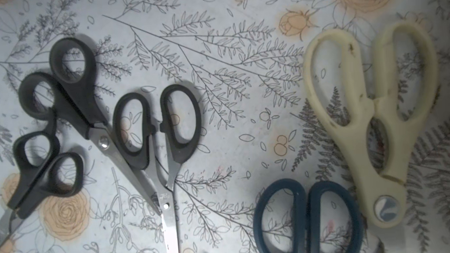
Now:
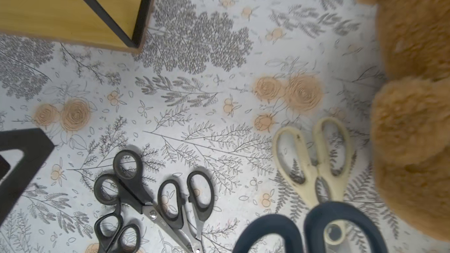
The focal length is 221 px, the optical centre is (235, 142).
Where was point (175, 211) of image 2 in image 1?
[138, 143]
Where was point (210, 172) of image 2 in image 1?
[199, 91]
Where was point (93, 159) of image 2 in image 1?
[25, 50]
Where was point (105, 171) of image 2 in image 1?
[41, 69]
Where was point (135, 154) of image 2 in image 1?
[87, 50]
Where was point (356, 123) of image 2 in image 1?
[447, 42]
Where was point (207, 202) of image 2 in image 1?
[189, 135]
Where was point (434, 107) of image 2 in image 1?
out of view
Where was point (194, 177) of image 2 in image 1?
[173, 96]
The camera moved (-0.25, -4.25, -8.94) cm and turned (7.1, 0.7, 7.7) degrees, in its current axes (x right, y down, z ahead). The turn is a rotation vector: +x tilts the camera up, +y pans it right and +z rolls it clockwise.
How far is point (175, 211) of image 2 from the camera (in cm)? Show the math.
In image 1: (138, 143)
Lens distortion: small
Corrected for the turn = (138, 143) rotated by (-7.1, -0.7, -7.7) degrees = (136, 184)
Parallax in x = 136 - 175 = -39 px
Pixels from centre = 136 - 235 = -99 px
Depth = (focal length * move right - pixels from centre * move ahead) / parallax = (221 * (-0.25) - (-99) * (-8.94)) / (-39) = (-55.25 - 885.06) / (-39) = -940.31 / (-39) = 24.1 cm
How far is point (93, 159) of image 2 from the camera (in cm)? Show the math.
In image 1: (25, 50)
Lens distortion: small, but non-square pixels can throw off triangulation
Estimated depth ≈ 26.7 cm
